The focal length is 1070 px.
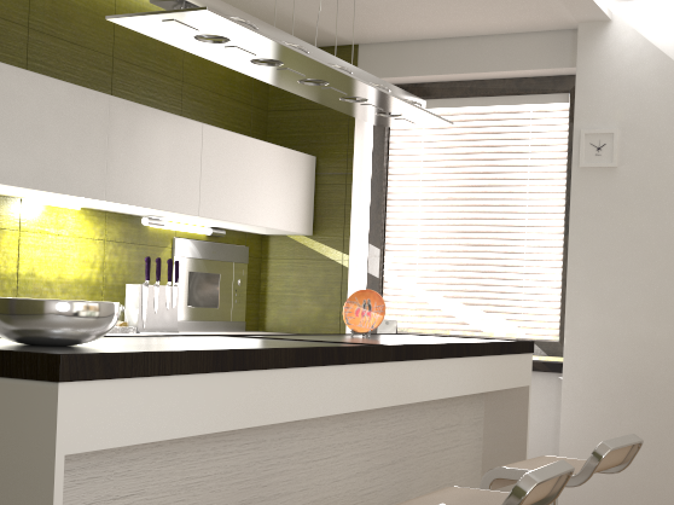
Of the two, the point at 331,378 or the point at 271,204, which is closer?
the point at 331,378

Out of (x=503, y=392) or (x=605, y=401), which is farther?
(x=605, y=401)

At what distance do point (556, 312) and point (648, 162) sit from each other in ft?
3.06

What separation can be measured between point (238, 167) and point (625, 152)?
6.08 feet

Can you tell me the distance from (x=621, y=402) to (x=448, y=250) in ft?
4.27

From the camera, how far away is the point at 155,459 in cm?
266

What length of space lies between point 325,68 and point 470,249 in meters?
2.51

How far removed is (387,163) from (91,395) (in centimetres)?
398

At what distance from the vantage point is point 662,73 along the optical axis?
4976 millimetres

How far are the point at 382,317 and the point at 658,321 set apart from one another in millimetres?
1468

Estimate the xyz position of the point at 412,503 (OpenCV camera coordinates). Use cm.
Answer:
(20, 66, 277)

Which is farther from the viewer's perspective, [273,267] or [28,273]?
[273,267]

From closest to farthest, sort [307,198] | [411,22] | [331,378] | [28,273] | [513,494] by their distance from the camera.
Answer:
[513,494] < [331,378] < [28,273] < [411,22] < [307,198]

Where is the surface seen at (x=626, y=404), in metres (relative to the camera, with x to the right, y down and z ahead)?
(1.36, 0.71, 4.95)

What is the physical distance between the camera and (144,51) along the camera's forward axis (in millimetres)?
5162

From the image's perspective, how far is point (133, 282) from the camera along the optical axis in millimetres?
5101

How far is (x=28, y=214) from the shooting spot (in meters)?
4.51

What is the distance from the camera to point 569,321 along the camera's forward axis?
5.10 meters

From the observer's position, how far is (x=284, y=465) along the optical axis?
320cm

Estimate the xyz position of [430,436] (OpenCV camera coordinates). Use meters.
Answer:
(0.37, 0.73, 4.18)

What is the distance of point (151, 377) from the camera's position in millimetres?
2312

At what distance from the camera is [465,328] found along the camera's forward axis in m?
5.69

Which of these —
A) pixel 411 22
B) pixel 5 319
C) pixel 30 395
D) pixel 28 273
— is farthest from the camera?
pixel 411 22
